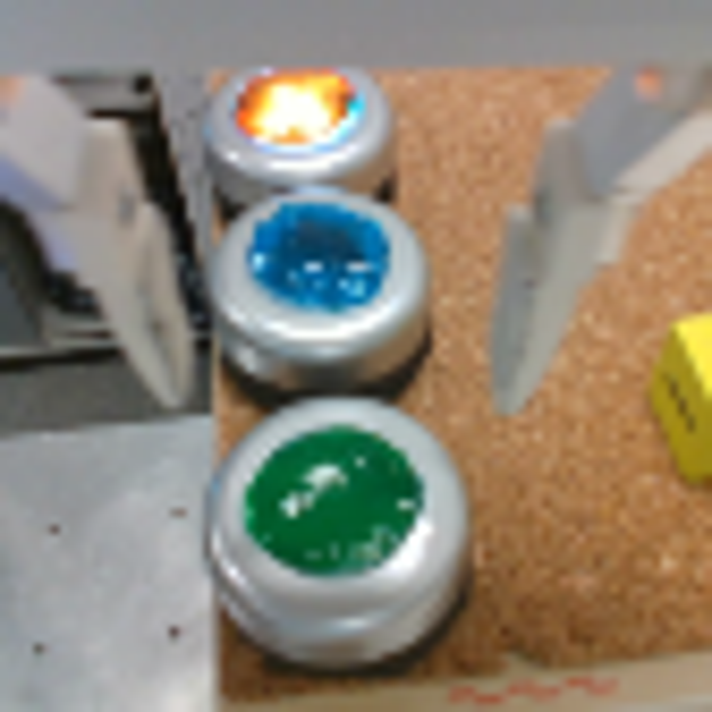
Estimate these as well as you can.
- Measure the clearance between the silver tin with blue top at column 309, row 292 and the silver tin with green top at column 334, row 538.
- 14 millimeters
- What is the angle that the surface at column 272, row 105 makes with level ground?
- 13°
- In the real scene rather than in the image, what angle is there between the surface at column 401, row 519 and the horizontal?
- 16°
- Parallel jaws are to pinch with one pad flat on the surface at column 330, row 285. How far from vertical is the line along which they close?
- 15°
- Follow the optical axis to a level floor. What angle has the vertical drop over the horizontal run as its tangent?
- 53°
